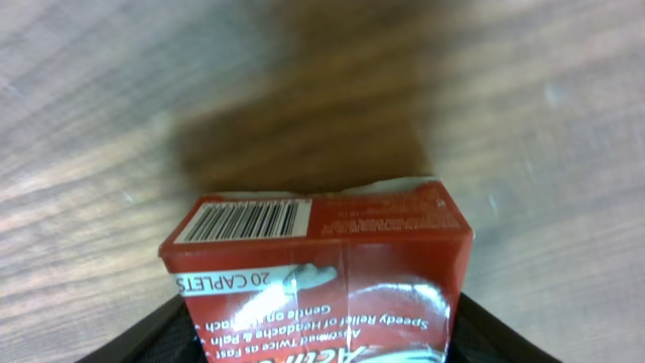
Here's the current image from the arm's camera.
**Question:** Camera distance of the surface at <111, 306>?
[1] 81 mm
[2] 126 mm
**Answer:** 2

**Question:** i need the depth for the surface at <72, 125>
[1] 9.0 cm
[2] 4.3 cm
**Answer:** 1

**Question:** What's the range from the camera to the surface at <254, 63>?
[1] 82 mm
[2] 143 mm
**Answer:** 1

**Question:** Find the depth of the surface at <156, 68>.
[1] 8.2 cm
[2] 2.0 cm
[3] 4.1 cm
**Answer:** 1

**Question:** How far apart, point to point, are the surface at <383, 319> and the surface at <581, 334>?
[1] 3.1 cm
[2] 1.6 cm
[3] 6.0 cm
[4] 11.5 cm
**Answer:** 4

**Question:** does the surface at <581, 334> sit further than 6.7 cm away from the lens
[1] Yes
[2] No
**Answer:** 1

